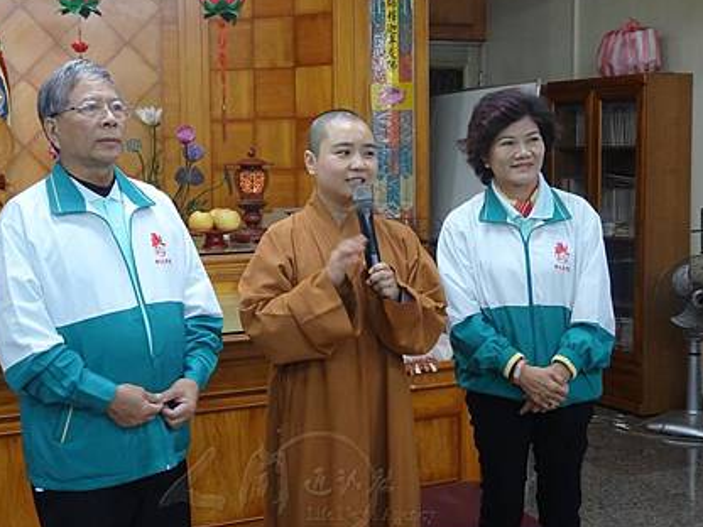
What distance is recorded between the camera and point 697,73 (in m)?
5.60

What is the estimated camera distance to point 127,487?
1.96 metres

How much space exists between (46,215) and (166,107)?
3916 millimetres

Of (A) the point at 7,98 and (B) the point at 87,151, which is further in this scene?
(A) the point at 7,98

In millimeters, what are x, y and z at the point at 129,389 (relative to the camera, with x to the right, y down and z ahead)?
(-411, 233, 1892)

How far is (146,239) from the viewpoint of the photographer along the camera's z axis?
6.57 feet

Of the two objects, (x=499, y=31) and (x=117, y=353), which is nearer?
(x=117, y=353)

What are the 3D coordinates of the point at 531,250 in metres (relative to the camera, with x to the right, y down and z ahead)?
(0.42, -0.03, 2.44)

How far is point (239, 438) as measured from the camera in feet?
9.47

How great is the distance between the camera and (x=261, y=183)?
4.78m

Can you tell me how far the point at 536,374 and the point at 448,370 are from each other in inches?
33.6

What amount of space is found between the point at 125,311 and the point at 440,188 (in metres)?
5.16

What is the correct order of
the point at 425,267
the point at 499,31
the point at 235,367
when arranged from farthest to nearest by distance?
the point at 499,31 → the point at 235,367 → the point at 425,267

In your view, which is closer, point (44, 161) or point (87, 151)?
point (87, 151)

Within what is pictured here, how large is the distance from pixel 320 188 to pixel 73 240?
558 mm

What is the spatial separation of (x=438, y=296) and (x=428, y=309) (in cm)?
11

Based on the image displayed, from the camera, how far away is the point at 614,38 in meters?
5.84

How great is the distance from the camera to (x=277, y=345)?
2.11 meters

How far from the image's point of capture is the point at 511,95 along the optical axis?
247 centimetres

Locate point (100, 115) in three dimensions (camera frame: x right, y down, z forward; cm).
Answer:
(-48, -28, 194)

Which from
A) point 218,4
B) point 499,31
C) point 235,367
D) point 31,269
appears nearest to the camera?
point 31,269

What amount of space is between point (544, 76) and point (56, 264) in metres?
5.36

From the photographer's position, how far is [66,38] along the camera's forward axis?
18.1ft
